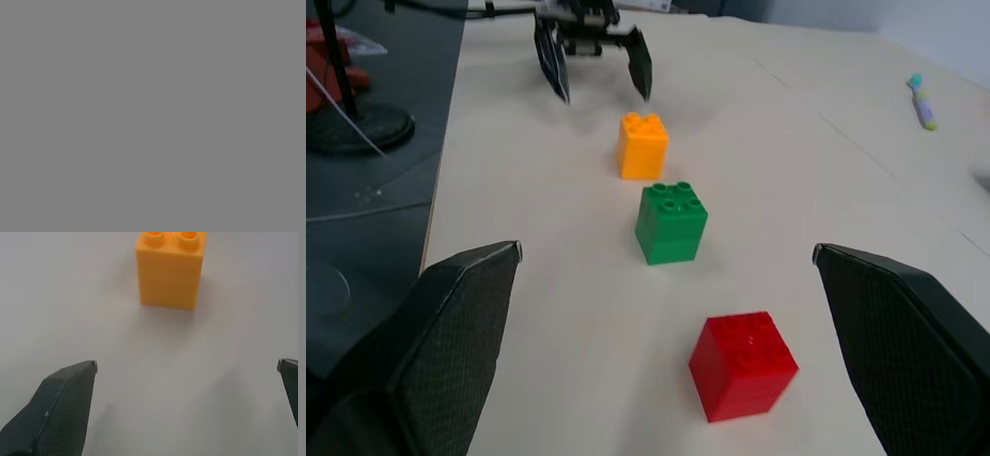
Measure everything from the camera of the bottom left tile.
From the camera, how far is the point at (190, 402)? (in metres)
0.118 metres
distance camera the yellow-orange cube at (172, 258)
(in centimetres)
12.6 centimetres
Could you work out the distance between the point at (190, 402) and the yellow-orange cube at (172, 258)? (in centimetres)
6.7 centimetres
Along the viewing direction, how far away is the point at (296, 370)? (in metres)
0.086 metres
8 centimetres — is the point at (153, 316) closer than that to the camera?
nope
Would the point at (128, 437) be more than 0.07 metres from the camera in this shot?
yep
